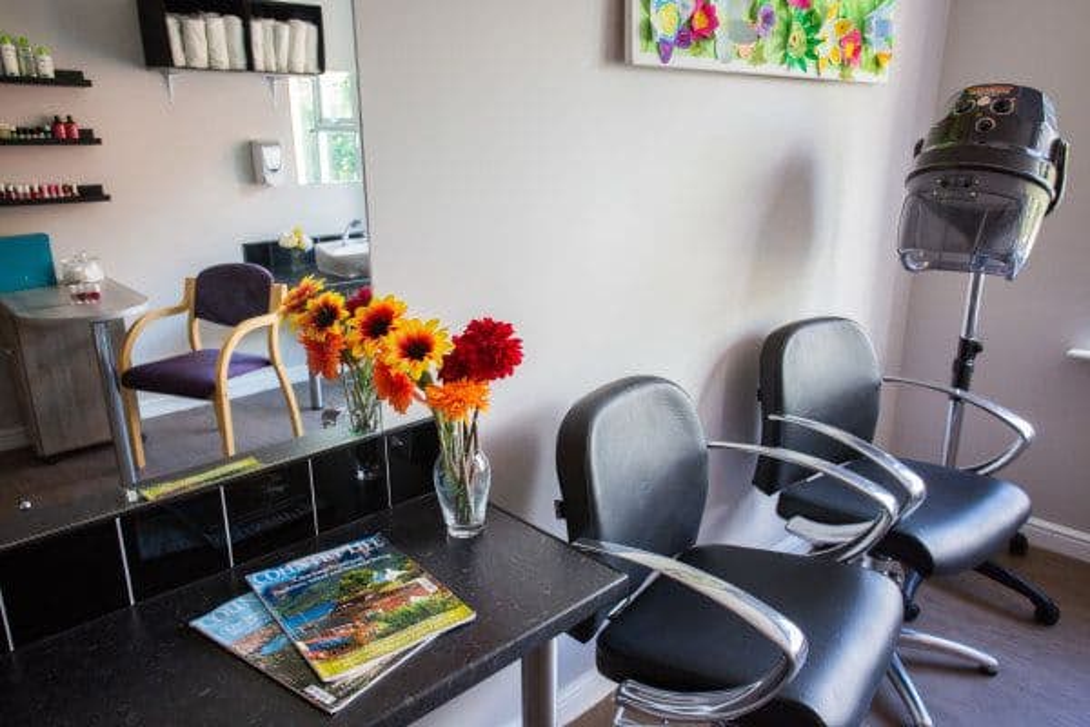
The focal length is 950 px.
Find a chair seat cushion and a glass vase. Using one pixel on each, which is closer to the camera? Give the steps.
Chair seat cushion: pixel (932, 526), depth ≈ 202.0 cm
Glass vase: pixel (462, 482), depth ≈ 151.8 cm
Comparison: 151.8 < 202.0
Answer: glass vase
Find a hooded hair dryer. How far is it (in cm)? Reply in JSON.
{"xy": [983, 182], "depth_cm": 211.0}
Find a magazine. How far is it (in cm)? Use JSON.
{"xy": [282, 657], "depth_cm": 124.6}
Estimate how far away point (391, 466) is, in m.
1.637
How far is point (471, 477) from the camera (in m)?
1.523
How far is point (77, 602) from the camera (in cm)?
133.3
